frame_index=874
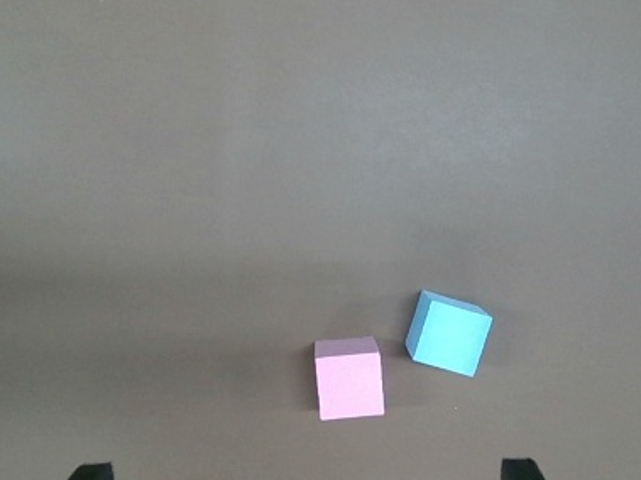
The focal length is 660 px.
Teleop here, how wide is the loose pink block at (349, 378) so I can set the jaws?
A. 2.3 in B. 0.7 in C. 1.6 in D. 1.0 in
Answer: A. 2.3 in
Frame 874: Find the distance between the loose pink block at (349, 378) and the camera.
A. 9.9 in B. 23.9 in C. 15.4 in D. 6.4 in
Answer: B. 23.9 in
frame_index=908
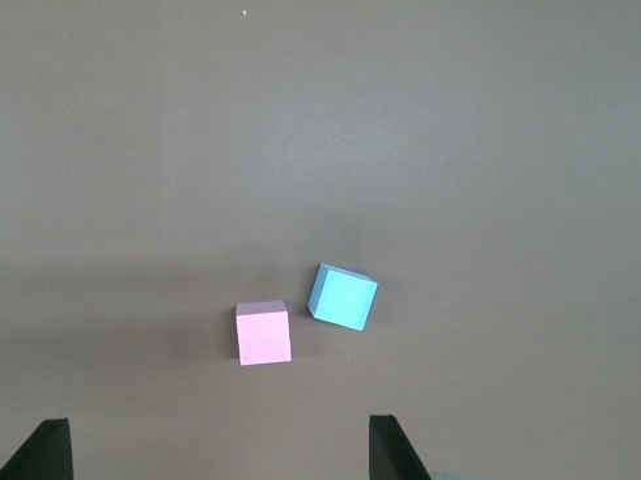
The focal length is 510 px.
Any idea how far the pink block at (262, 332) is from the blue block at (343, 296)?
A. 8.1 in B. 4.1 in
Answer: B. 4.1 in
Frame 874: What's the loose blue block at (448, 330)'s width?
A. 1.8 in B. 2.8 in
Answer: B. 2.8 in
